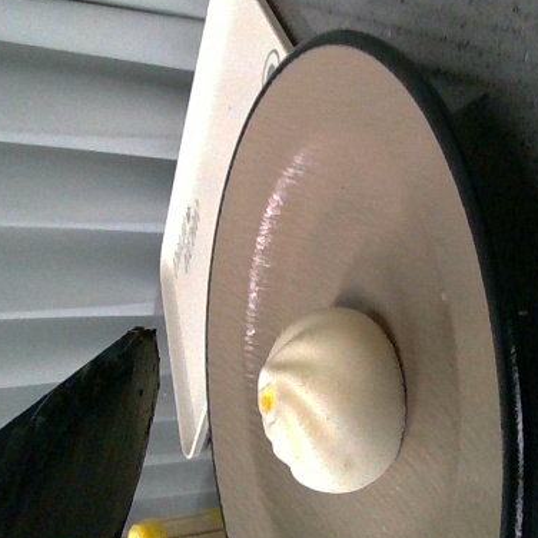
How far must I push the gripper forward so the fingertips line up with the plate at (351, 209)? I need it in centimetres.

11.2cm.

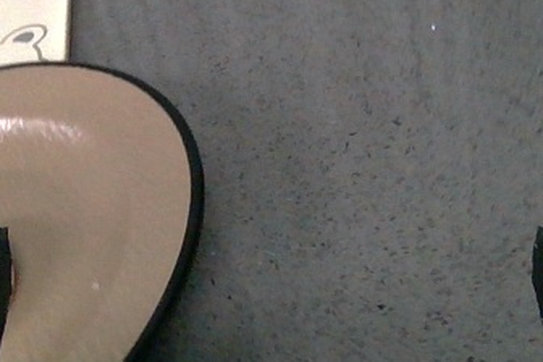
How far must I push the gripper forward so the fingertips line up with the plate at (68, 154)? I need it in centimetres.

16.6cm.

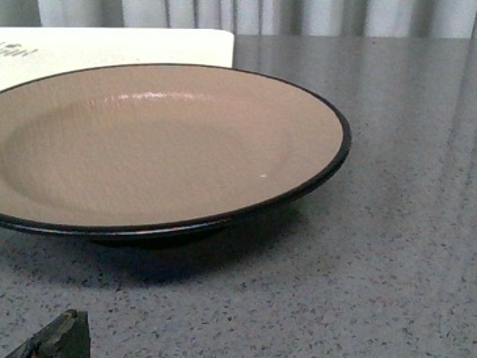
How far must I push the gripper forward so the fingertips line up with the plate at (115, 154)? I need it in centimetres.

22.2cm.

